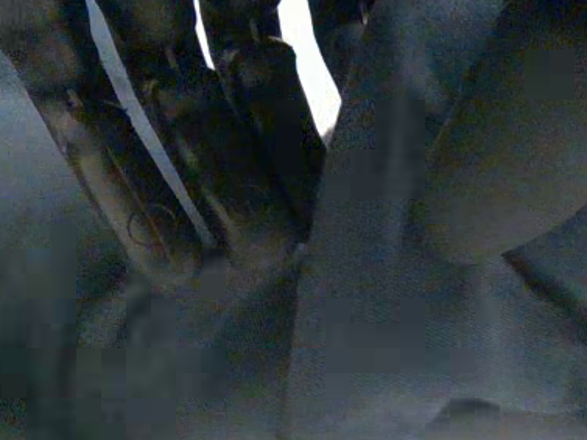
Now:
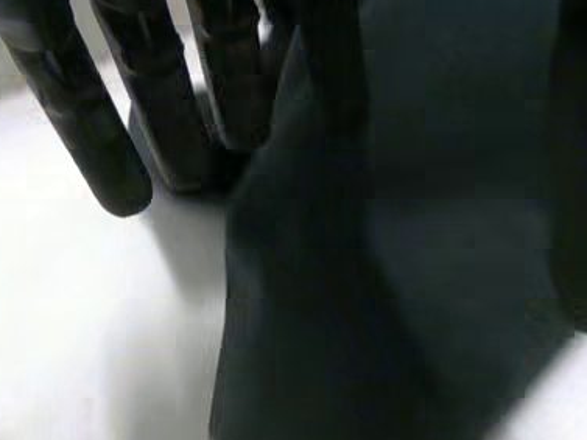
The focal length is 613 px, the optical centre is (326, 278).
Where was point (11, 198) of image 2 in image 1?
out of view
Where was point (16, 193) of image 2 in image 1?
out of view
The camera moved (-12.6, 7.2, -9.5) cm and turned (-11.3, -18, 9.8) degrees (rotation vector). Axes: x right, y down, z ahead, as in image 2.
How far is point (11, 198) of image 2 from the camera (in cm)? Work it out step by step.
In image 1: out of view, so can't triangulate
Estimated depth ≈ 41.0 cm
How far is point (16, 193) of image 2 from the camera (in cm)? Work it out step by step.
In image 1: out of view, so can't triangulate
Estimated depth ≈ 41.3 cm
